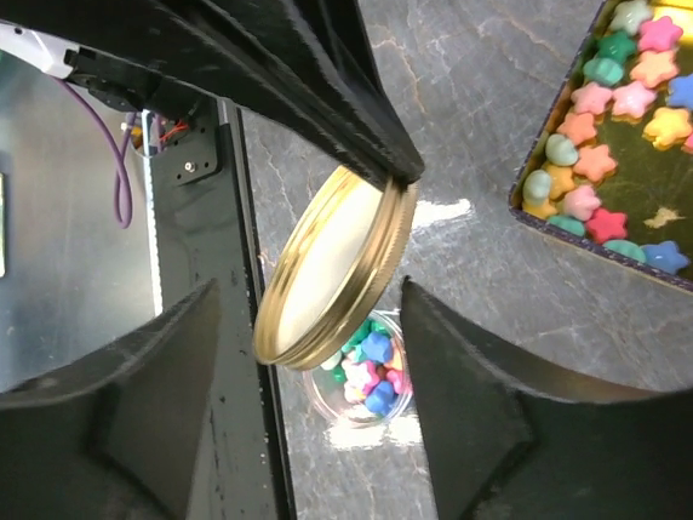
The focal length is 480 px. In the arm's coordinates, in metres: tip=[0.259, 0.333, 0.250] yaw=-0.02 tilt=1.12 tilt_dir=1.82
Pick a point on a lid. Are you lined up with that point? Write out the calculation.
Lid: at (343, 252)
Going straight down, the gripper lands at: (324, 297)
Offset right in the picture ≈ 0.004 m
Offset up in the picture ≈ 0.016 m
Picture right, in the arm's axes = (cos(yaw), sin(yaw)) = (cos(-0.02), sin(-0.02)) = (1.000, -0.020)
Picture up, in the arm's axes = (-sin(yaw), cos(yaw)) = (0.020, 1.000)
Move = offset right × picture right + offset up × picture up = 0.004 × (1.000, -0.020) + 0.016 × (0.020, 1.000) = (0.004, 0.016) m
New position = tip + move = (0.259, 0.333) + (0.004, 0.016) = (0.263, 0.349) m
Length of the move = √(0.004² + 0.016²) = 0.016 m
Lined up (within 0.02 m)? 0.016 < 0.02, so yes
